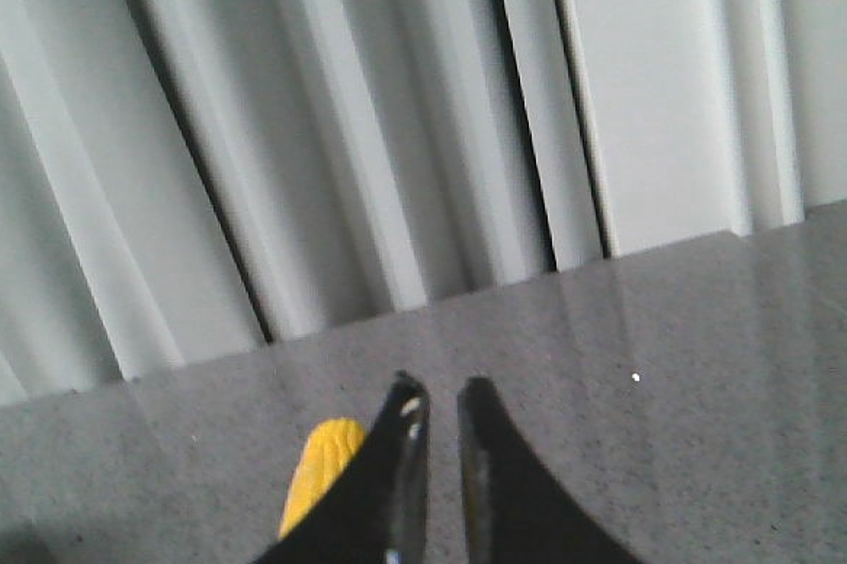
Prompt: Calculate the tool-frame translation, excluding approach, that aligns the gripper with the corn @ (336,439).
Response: 0.064 m left / 0.215 m down

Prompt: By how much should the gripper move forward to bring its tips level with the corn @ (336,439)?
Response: 0.288 m

